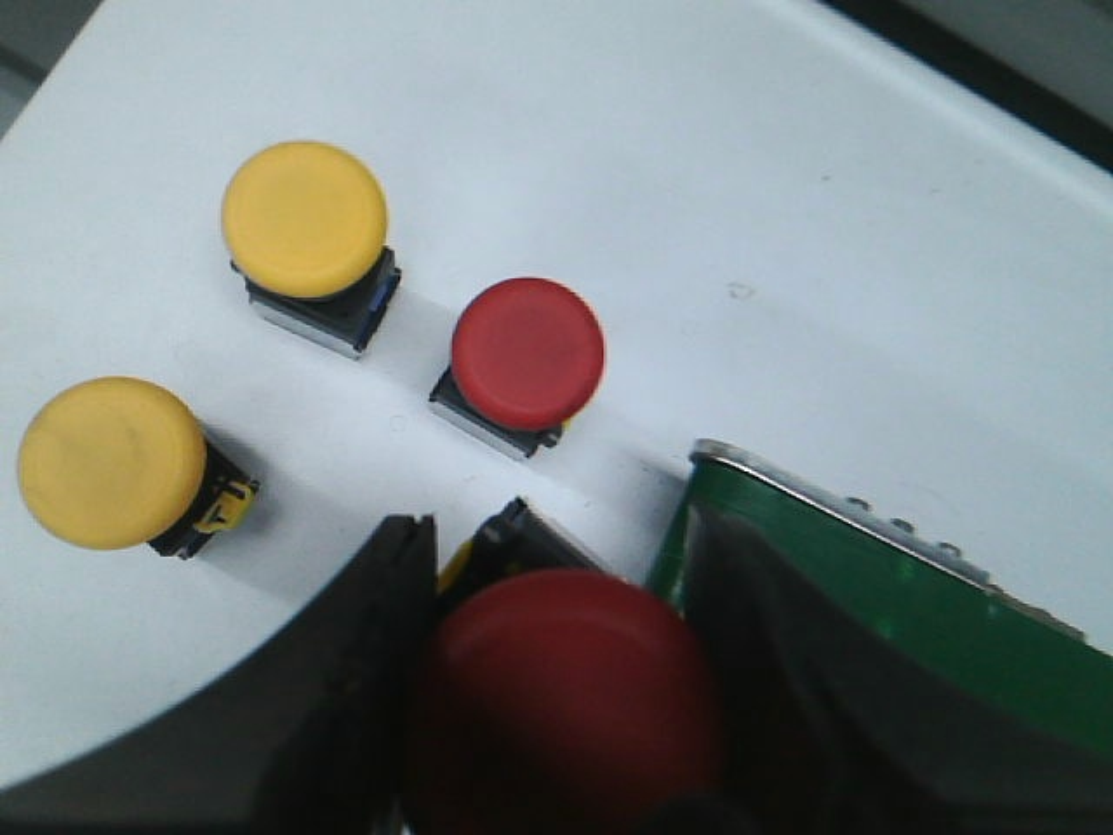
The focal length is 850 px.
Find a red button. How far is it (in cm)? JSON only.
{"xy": [567, 707], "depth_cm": 9.7}
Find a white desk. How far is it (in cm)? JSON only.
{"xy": [731, 173], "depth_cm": 31.2}
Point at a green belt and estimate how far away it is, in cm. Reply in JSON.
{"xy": [856, 581], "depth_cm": 21.7}
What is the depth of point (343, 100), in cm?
29.1
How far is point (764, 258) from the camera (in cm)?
30.8
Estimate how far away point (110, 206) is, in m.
0.271
